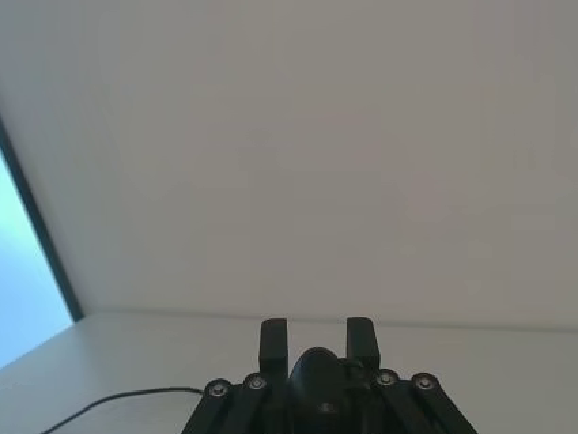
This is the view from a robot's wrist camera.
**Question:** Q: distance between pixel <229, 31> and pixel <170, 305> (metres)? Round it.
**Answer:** 0.47 m

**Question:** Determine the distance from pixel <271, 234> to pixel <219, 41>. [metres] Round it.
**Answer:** 0.26 m

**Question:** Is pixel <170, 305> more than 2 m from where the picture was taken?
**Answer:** No

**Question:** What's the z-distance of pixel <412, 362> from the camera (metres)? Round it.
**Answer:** 0.62 m

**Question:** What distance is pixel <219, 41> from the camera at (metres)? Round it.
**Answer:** 0.65 m

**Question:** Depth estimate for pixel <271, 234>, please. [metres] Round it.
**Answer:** 0.74 m

